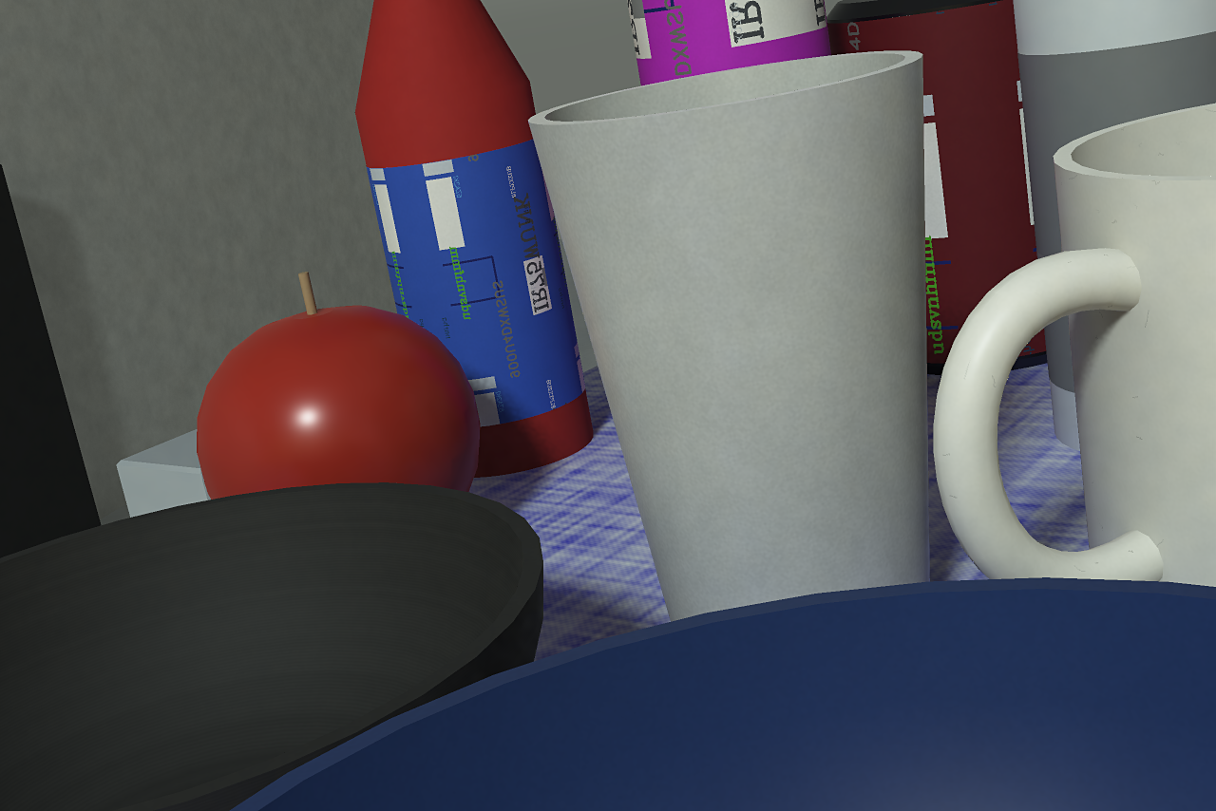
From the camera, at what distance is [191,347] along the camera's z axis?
4012mm

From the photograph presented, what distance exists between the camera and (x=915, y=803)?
0.175 m

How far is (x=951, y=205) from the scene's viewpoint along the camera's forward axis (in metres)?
0.438

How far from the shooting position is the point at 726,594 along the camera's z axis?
0.281 m

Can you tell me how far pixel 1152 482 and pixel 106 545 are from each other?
0.626 ft

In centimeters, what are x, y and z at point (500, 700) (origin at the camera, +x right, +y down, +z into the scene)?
(-1.2, 3.2, 16.9)

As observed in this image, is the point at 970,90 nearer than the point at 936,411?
No

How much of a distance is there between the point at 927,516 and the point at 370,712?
0.427ft

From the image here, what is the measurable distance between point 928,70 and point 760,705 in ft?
0.955

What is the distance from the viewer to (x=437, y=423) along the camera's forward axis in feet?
1.192

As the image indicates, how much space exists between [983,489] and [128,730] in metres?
0.162

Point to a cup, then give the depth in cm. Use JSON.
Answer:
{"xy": [759, 317], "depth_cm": 25.7}

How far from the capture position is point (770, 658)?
0.176m

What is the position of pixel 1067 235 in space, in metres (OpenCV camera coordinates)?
(0.079, -0.029, 0.266)

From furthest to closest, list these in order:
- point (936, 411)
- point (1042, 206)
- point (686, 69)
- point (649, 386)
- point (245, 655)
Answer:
point (686, 69) > point (1042, 206) > point (245, 655) > point (649, 386) > point (936, 411)

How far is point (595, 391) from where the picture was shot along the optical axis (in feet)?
1.670

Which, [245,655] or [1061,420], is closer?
[245,655]

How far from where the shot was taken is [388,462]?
1.166 feet
